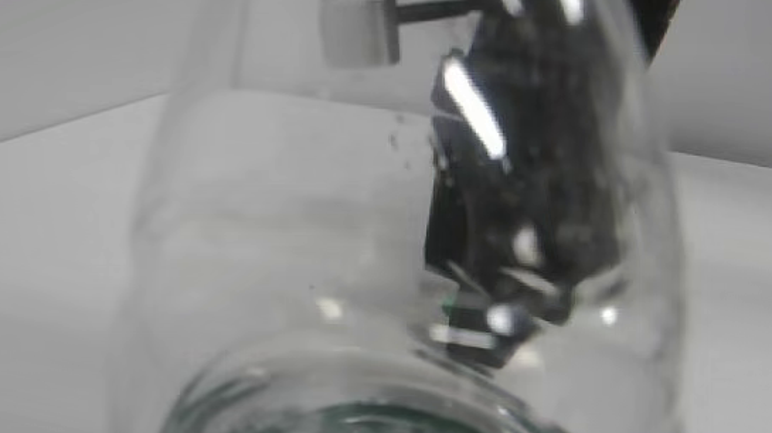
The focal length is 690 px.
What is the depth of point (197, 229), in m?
0.379
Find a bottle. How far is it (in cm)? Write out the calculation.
Position in the image: (504, 354)
Edges: (118, 326), (682, 326)
Size in the image = 682 − 118 = 564 px
Physical size ≈ 25.5 cm
Distance = focal length × physical size ÷ size in the image = 690 × 25.5 ÷ 564 = 31.2 cm
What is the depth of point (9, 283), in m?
0.309
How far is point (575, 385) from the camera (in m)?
0.280
